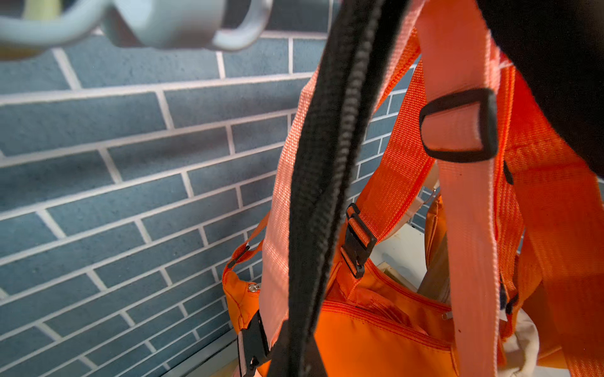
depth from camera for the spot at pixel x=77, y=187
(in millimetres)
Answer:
203 mm
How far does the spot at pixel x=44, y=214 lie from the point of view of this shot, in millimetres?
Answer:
198 mm
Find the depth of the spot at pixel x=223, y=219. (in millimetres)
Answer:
317 mm
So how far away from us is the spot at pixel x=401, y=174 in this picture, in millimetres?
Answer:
191 mm
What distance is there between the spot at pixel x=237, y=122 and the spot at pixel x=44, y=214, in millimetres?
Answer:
203 mm
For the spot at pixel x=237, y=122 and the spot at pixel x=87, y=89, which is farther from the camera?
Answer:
the spot at pixel x=237, y=122
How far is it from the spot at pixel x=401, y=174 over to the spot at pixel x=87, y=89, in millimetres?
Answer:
280 mm
